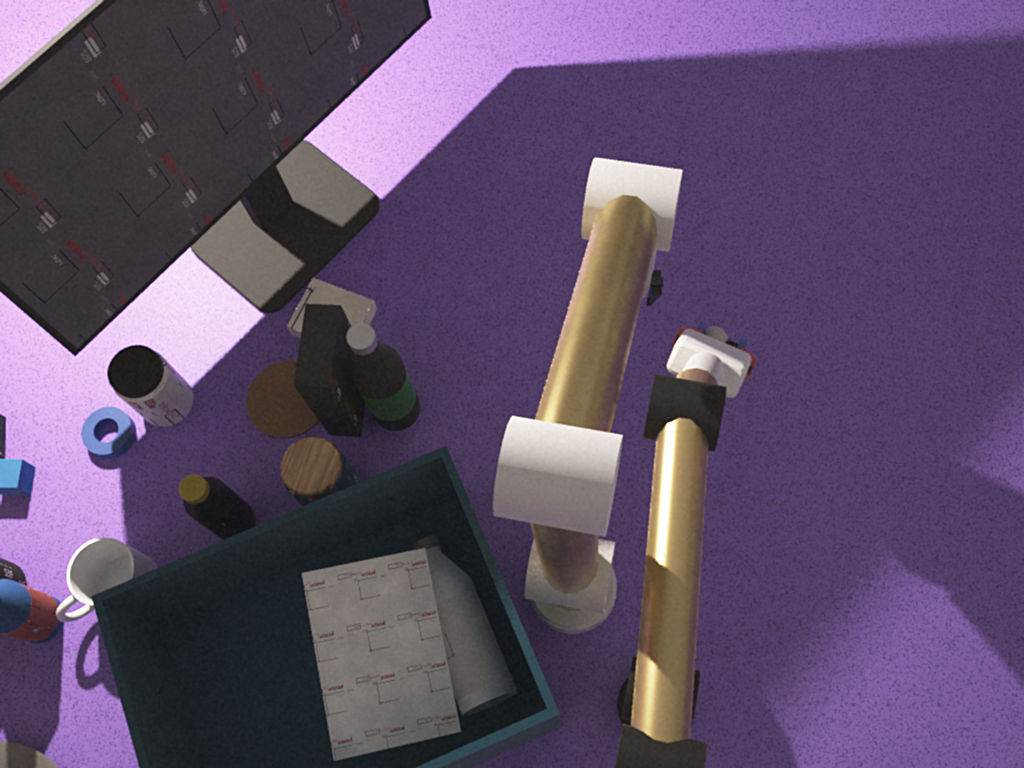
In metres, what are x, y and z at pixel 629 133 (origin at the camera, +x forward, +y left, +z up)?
(1.521, -0.158, 0.337)

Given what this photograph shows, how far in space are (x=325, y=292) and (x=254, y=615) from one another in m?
0.409

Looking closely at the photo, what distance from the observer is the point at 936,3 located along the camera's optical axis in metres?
1.559

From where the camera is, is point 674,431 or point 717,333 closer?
point 674,431

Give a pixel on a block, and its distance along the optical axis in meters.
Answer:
[16, 477], 1.370 meters

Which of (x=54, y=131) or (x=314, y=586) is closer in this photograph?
(x=54, y=131)

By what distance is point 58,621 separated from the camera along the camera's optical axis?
1328 mm

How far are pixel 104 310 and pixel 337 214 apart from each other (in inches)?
13.20

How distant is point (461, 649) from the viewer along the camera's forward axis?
1.230 metres

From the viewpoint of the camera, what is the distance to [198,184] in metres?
1.299

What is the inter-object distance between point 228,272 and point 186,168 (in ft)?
0.770

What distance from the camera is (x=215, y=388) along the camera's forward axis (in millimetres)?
1432

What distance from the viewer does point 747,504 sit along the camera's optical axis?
1333mm

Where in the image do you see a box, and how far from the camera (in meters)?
[329,371], 1.233 meters

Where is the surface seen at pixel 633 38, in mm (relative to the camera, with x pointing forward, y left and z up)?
(1574, -169, 481)

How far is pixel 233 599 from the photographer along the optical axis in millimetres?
1333

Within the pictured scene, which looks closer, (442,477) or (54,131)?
(54,131)

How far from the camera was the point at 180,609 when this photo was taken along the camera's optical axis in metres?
1.307

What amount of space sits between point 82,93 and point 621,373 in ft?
1.923
